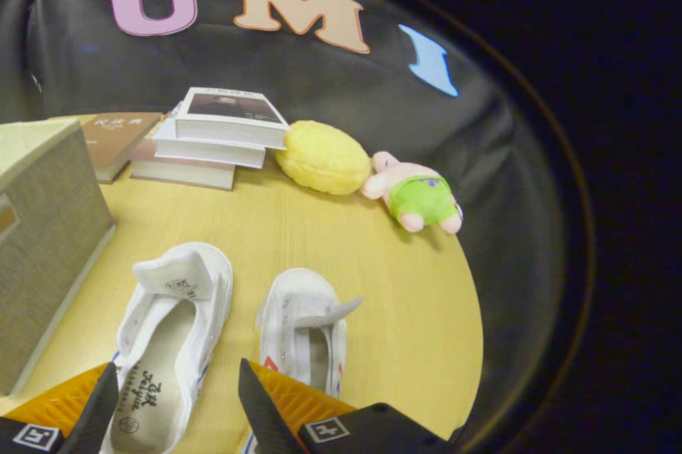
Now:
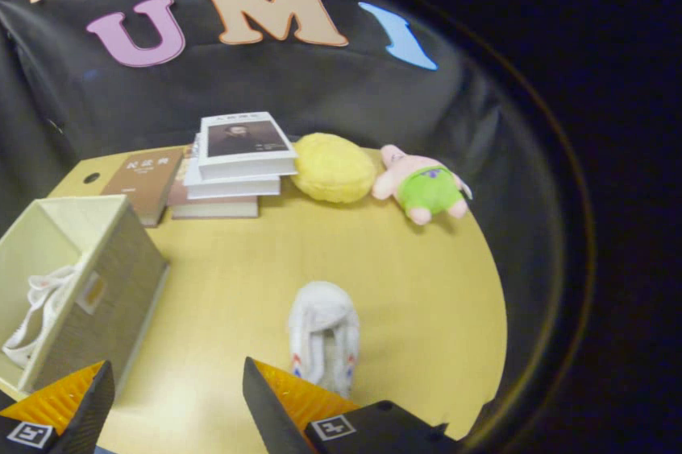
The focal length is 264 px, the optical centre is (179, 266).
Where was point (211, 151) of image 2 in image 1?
[193, 110]
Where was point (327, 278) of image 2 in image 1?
[309, 268]
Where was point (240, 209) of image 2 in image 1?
[213, 177]
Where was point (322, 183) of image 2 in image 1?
[313, 165]
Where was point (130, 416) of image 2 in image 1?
hidden
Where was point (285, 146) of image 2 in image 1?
[278, 120]
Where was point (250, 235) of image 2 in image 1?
[219, 207]
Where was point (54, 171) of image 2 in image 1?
hidden
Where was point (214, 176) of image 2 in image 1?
[190, 135]
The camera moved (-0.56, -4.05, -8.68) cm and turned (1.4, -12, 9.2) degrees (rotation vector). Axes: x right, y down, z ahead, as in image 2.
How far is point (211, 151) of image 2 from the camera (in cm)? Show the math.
Match in image 1: (193, 110)
Lens distortion: too large to triangulate
Estimated depth ~ 42.7 cm
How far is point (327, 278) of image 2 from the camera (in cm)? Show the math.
Match in image 1: (309, 268)
Lens distortion: too large to triangulate
Estimated depth ~ 34.4 cm
